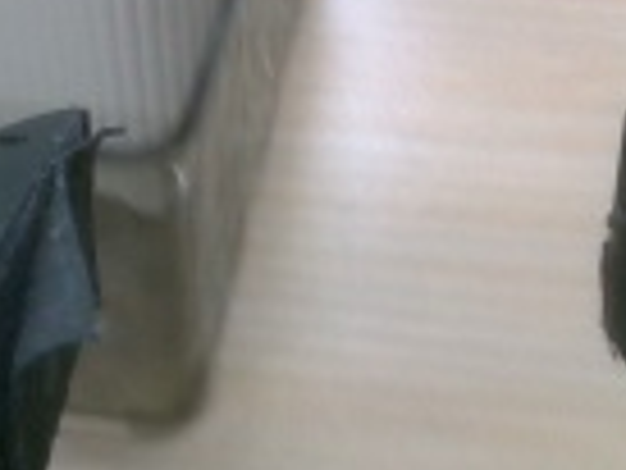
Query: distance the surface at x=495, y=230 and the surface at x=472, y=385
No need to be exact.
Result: 5 centimetres
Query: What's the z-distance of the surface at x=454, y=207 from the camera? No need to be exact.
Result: 27 centimetres
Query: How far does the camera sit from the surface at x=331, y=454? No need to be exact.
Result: 21 centimetres
